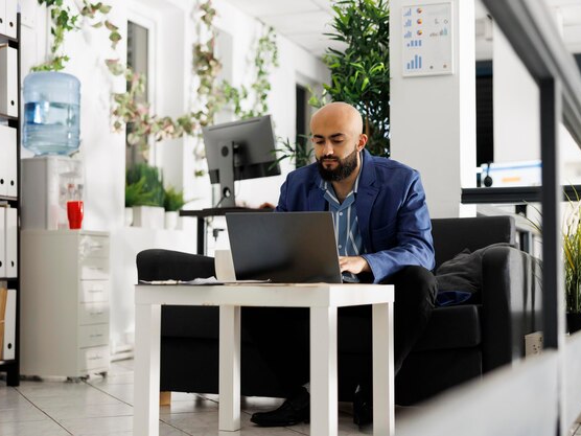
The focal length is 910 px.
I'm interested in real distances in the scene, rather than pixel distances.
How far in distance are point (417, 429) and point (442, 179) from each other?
144 inches

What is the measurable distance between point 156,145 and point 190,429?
392 cm

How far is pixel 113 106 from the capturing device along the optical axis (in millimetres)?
5849

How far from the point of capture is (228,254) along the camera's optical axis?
2382mm

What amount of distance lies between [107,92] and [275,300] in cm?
396

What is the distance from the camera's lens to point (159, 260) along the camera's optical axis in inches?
133

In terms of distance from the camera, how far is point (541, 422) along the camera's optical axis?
954 mm

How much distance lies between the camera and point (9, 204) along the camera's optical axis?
180 inches

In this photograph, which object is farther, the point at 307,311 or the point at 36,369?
the point at 36,369

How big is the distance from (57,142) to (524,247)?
3.25m

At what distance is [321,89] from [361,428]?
22.0ft

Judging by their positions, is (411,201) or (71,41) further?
(71,41)

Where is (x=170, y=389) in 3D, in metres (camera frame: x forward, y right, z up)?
(3.37, -0.44, -0.63)

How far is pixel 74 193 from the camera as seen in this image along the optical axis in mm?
4915

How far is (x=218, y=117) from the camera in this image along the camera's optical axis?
7.24 m

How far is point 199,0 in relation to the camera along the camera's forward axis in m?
6.87

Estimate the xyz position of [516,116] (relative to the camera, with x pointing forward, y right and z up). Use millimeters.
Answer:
(8129, 2009, 900)

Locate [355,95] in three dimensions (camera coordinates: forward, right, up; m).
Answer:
(4.44, 0.32, 0.59)

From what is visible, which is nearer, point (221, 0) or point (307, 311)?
point (307, 311)

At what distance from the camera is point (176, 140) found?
6.71m

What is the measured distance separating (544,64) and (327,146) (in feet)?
6.12

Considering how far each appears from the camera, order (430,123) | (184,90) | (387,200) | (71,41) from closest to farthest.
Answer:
(387,200) → (430,123) → (71,41) → (184,90)

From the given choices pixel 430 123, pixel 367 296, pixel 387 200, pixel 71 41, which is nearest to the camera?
pixel 367 296
